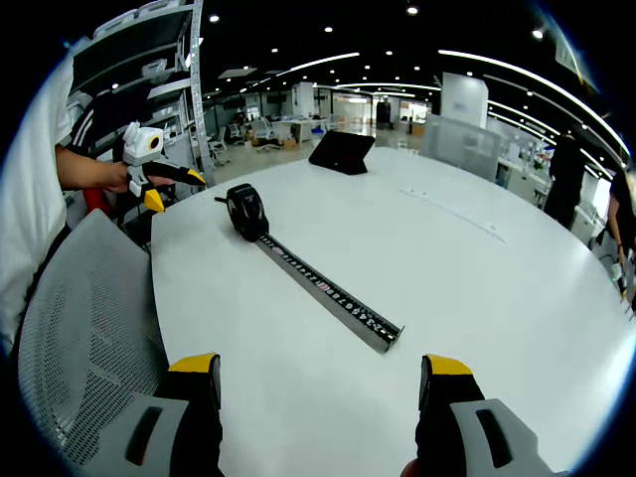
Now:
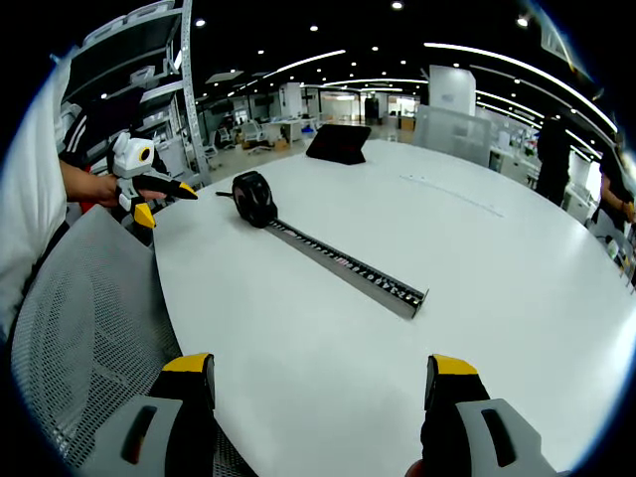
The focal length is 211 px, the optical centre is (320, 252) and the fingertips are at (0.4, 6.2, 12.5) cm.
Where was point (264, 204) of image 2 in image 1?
[256, 218]
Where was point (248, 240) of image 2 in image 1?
[239, 253]
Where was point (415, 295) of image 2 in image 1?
[391, 329]
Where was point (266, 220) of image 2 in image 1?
[257, 234]
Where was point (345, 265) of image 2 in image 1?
[325, 291]
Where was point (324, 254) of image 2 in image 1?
[307, 278]
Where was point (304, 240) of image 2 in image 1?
[290, 260]
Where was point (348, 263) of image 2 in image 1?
[329, 289]
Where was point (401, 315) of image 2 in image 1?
[375, 348]
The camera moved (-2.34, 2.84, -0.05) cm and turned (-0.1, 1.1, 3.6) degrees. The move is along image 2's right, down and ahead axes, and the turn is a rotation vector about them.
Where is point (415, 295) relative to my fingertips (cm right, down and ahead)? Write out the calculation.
In image 1: (391, 329)
Lens distortion: too large to triangulate
Depth by eye: about 19.0 cm
Right of the camera: about 9.4 cm
Down from the camera: about 4.1 cm
Offset = (right, down, depth) - fingertips = (9.4, 4.1, 19.0) - (0.4, 6.2, 12.5) = (9.0, -2.1, 6.5) cm
Would closing now pinch that exact spot? no
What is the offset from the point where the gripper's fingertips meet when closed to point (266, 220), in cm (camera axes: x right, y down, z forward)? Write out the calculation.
In image 1: (257, 234)
Lens distortion: small
Corrected for the turn = (257, 234) rotated by (0.1, -1.1, -3.6) degrees = (252, 238)
Disparity in y = 238 - 220 = 18 px
Pixels from centre = 238 - 252 = -14 px
Depth = (focal length * move down - pixels from centre * move ahead) / disparity = (211 * 2.84 - (-14) * (-0.05)) / 18 = (599.24 - 0.7) / 18 = 598.54 / 18 = 33.3 cm
Right of the camera: about -8.8 cm
Down from the camera: about -5.3 cm
Offset = (right, down, depth) - fingertips = (-8.8, -5.3, 33.3) - (0.4, 6.2, 12.5) = (-9.2, -11.5, 20.8) cm
Would closing now pinch that exact spot? no
